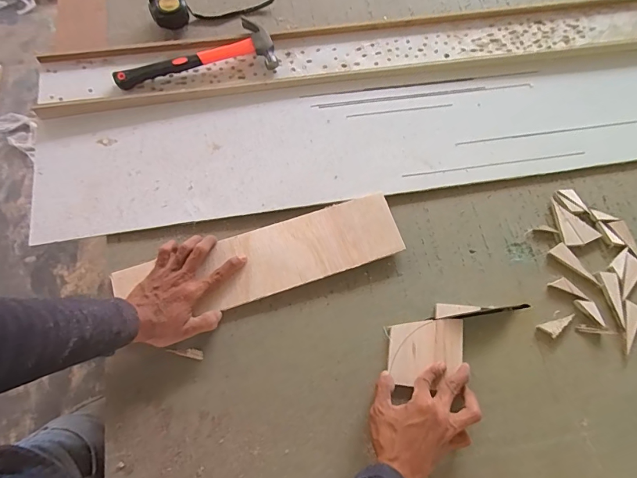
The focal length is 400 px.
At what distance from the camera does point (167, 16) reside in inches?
27.02

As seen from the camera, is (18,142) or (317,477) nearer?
(317,477)

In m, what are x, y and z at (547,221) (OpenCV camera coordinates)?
(0.356, -0.027, 0.613)

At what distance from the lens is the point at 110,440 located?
504 millimetres

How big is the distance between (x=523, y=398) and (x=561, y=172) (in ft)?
1.173

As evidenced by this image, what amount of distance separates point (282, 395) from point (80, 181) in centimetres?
44.4

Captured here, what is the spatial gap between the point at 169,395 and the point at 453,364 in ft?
1.248

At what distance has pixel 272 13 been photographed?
734mm

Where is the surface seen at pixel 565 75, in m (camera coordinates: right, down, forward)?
(0.428, -0.282, 0.683)

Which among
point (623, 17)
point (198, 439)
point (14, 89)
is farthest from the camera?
point (14, 89)

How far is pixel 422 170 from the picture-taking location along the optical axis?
631 millimetres

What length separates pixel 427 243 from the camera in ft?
1.980

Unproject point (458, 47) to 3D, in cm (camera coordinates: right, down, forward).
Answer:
(24.6, -33.5, 69.4)

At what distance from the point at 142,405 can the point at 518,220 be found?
1.979 ft

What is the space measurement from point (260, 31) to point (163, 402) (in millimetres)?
586

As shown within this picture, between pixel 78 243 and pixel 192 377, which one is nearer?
pixel 192 377

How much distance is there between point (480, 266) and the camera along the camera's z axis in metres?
0.592

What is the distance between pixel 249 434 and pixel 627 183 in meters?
0.688

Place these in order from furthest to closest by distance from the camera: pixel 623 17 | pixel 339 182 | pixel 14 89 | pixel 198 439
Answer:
pixel 14 89 → pixel 623 17 → pixel 339 182 → pixel 198 439

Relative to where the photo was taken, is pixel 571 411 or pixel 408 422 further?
pixel 571 411

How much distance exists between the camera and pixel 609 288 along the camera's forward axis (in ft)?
1.901

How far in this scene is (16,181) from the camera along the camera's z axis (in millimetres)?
1453

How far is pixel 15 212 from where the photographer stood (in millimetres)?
1409
